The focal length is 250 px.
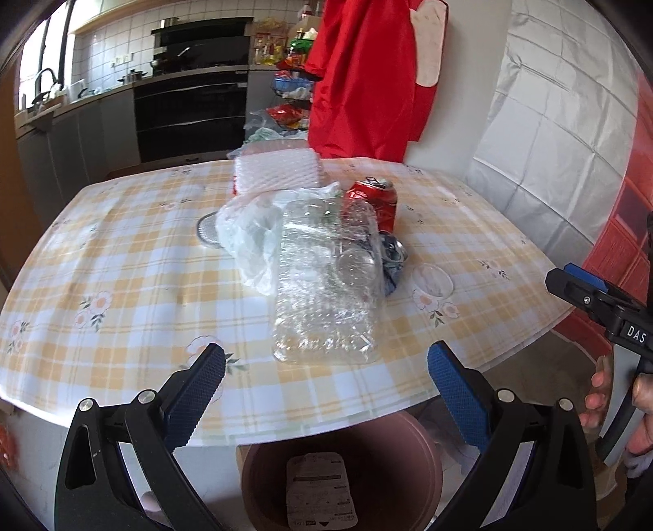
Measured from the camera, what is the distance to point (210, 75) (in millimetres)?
1237

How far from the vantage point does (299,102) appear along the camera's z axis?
3.812 ft

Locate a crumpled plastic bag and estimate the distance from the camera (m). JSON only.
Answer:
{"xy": [249, 237], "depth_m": 0.272}

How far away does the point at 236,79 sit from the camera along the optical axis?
1328 millimetres

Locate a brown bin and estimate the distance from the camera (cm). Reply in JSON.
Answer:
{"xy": [343, 478], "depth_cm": 32.5}

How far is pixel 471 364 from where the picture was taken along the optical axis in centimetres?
24.3

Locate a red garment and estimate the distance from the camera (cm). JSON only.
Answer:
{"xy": [359, 78], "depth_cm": 47.4}

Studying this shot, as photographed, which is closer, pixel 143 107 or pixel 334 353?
pixel 334 353

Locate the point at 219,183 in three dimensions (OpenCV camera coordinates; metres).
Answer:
(-0.215, -0.181, 0.462)

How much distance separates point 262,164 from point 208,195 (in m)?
0.18

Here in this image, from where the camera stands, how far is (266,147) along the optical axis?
332 mm

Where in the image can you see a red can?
[374,202]

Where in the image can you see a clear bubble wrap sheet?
[327, 294]

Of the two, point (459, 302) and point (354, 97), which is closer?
point (459, 302)

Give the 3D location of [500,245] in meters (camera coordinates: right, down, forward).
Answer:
(0.389, -0.057, 0.454)

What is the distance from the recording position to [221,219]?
0.29m

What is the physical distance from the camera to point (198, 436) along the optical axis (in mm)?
157

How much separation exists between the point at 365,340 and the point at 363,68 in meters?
0.61

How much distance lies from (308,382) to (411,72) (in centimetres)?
68.7

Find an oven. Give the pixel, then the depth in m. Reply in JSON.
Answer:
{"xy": [192, 114], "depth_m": 1.412}

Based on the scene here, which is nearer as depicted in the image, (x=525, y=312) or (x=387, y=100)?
(x=525, y=312)

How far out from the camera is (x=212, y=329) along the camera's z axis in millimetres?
234

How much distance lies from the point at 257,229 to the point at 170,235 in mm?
162
